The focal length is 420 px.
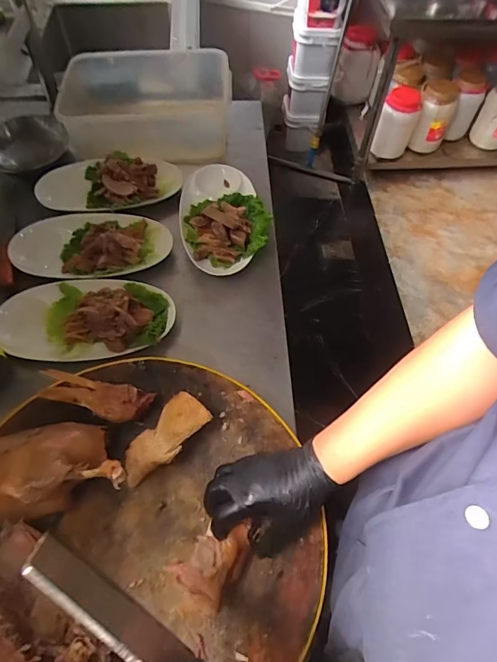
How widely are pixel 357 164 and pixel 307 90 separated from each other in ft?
1.393

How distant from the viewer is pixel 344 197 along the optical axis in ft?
7.140

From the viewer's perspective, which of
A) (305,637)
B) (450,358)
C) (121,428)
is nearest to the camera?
(450,358)

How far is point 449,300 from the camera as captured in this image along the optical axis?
6.000ft

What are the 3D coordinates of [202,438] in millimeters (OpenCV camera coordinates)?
(-64, 148, 585)

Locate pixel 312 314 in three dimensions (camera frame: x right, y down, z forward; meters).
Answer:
(0.272, -0.071, 1.796)

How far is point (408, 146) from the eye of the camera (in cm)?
207.5

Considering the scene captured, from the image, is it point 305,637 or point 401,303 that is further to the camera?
point 401,303

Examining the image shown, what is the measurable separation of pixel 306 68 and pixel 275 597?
211.1 centimetres

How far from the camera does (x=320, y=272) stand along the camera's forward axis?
6.272 ft

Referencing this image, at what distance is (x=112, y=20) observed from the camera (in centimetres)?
129.1

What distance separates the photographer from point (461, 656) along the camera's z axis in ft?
0.771

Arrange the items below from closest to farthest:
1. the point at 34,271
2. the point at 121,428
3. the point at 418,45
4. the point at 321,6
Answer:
the point at 121,428
the point at 34,271
the point at 321,6
the point at 418,45

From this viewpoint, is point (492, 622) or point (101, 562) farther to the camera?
point (101, 562)

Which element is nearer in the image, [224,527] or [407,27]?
[224,527]

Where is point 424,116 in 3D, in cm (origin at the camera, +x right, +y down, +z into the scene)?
(80.8, -98.6, 194.2)

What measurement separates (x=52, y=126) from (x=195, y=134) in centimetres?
32.7

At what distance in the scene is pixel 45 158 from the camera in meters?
1.032

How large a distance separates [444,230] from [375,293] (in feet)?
1.817

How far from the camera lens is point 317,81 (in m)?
2.018

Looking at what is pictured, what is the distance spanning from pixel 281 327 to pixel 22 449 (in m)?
0.467

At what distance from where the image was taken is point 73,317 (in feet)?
2.413

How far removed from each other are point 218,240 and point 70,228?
29.8 cm
